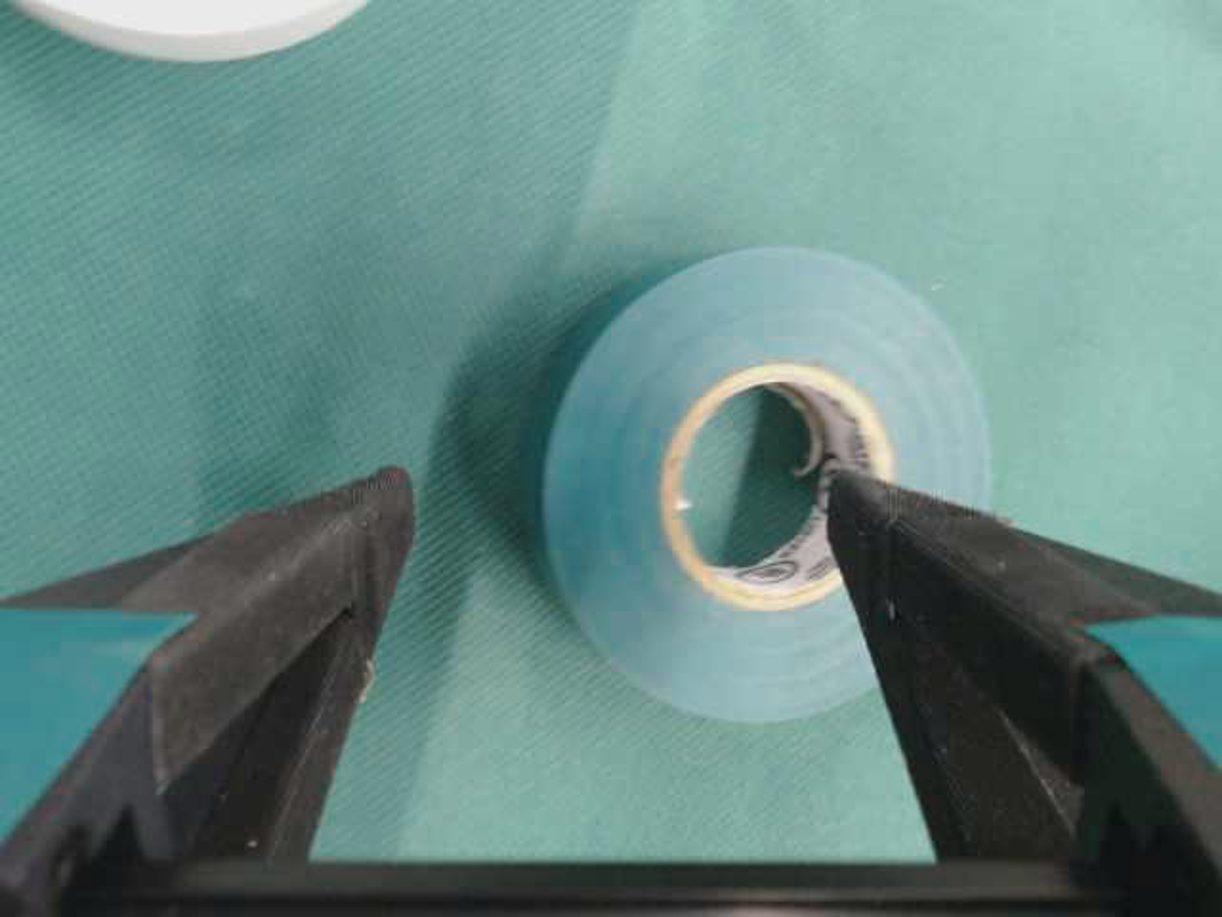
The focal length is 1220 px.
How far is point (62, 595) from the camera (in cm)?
11.2
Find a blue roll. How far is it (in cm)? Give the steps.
Location: (753, 644)
Edges: (630, 678), (880, 273)
Apparent span = √((880 - 630)² + (678 - 273)²) = 476 px
True span ≈ 7.0 cm
Distance from the camera = focal length · true span / apparent span = 1220 · 7.0 / 476 = 17.9 cm
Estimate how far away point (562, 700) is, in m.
0.191
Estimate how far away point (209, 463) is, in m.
0.173
